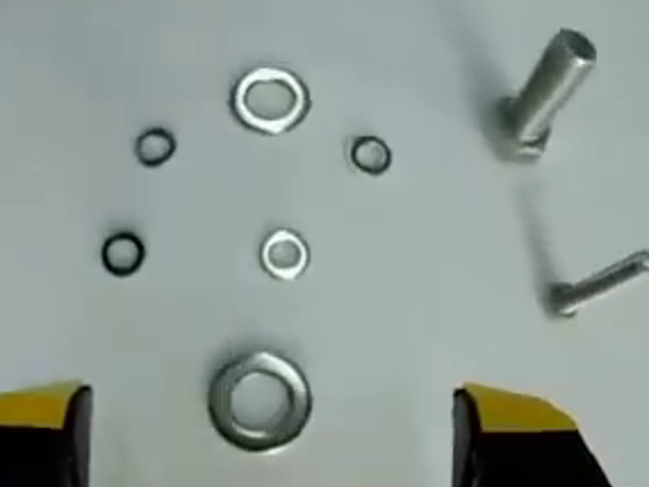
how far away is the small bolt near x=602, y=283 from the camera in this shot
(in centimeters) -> roughly 15.2 centimeters
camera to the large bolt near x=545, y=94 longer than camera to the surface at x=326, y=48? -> nope
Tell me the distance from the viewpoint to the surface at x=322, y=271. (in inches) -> roughly 7.1 inches
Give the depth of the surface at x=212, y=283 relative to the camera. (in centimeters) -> roughly 17.4 centimeters
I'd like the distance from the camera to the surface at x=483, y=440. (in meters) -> roughly 0.078 meters
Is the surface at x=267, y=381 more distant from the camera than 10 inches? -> nope
